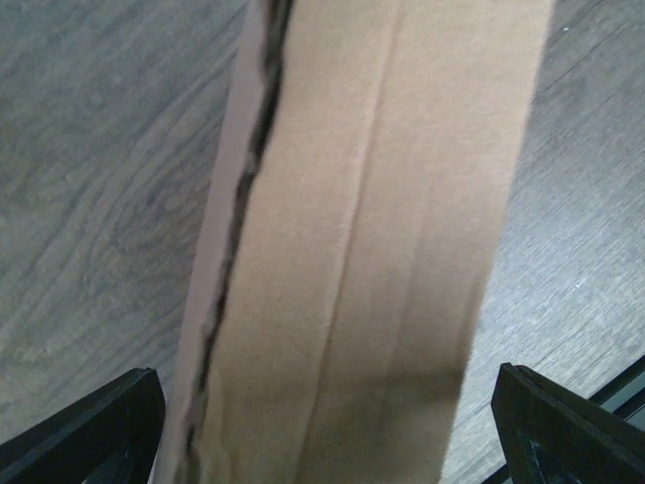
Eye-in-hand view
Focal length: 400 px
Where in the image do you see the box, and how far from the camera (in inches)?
(363, 252), 3 in

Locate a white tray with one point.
Not in view

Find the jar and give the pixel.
Jar not found

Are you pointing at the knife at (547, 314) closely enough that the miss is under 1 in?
Not found

